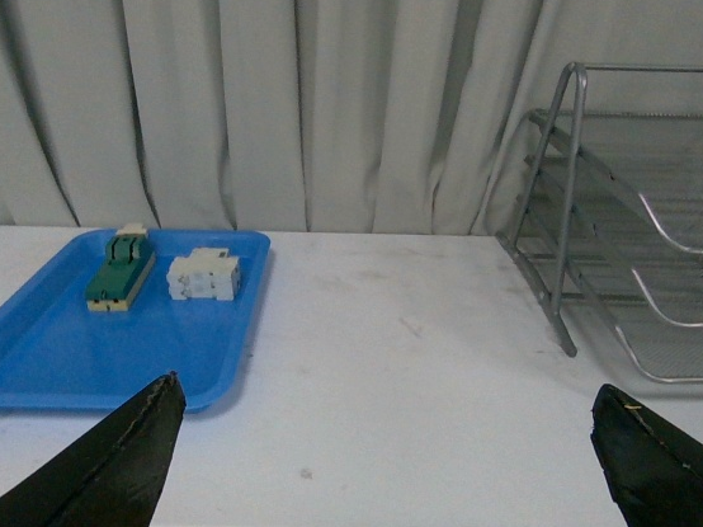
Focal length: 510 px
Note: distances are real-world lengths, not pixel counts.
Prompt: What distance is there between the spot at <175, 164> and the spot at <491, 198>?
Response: 44.0 cm

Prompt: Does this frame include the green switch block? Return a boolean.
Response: true

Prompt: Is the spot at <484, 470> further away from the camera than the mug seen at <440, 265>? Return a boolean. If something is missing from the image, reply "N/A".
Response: N/A

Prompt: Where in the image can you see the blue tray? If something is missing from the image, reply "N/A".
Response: <57, 356>

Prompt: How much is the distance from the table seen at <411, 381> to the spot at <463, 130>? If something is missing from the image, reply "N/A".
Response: 34.5 cm

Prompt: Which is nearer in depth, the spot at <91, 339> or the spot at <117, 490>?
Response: the spot at <117, 490>

